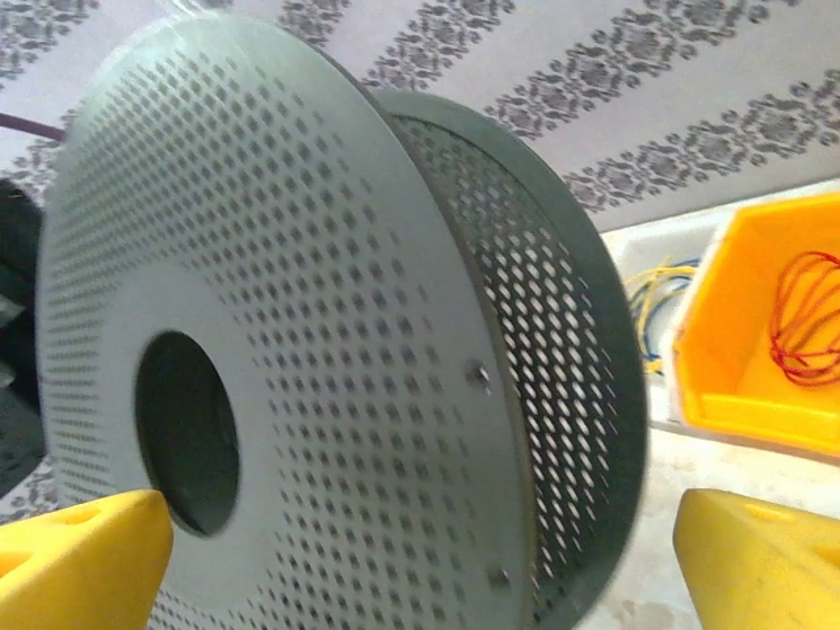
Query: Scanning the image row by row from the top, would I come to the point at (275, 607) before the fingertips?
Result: no
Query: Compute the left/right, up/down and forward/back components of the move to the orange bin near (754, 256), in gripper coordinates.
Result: 27.5cm to the right, 6.3cm down, 33.2cm forward
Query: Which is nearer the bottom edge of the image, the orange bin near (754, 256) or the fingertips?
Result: the fingertips
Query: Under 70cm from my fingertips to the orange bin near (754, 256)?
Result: yes
